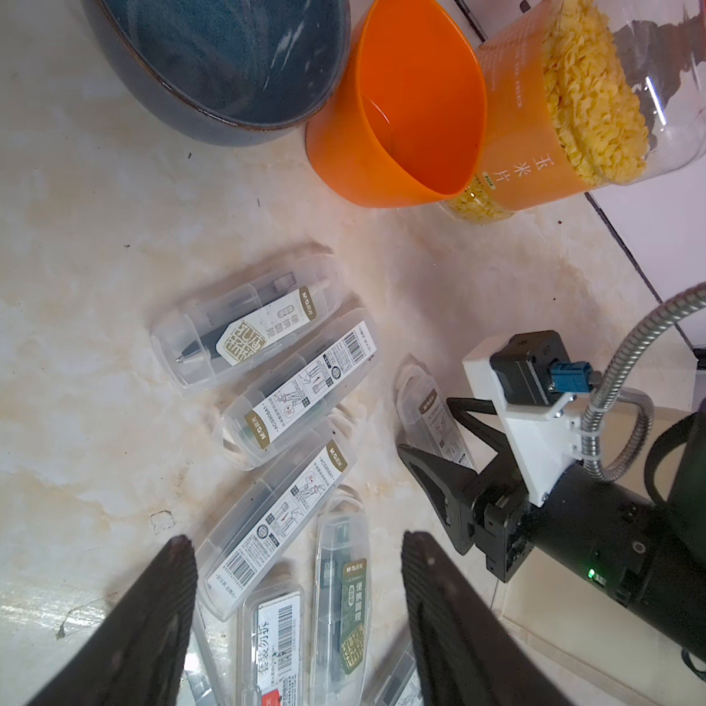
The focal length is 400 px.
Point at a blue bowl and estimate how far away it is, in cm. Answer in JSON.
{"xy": [233, 69], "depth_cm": 24.5}
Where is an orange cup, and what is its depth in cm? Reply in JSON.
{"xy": [433, 101], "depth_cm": 28.9}
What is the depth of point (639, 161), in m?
0.25
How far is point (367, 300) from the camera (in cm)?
31.3
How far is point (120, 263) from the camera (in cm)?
22.1
